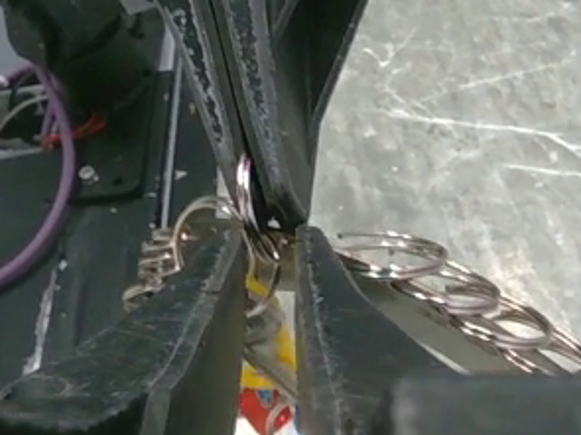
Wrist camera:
Input: which is deeper the surface at column 540, row 93 or the surface at column 550, row 284
Output: surface at column 540, row 93
Input: which is deeper the surface at column 186, row 46 or the surface at column 52, row 355
Output: surface at column 52, row 355
Input: the depth at the surface at column 73, row 186? Answer in inches. Just the number.
Output: 20.6
Input: Checking: how far is the surface at column 467, row 195 from my camera right now? Answer in inches. Just the number.
Output: 18.8
Input: What's the depth to the surface at column 347, row 162? Answer in inches. Just the number.
Output: 20.0
Input: Say how far the surface at column 540, row 93 is from the surface at column 467, row 195. Answer in inches. Just the number.
Output: 3.8
